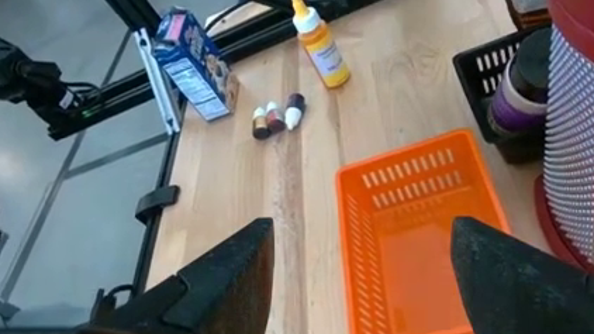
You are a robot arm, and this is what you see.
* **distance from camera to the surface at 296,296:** 15.3 in.
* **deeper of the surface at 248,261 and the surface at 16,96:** The surface at 16,96.
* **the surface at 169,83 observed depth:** 25.5 in.
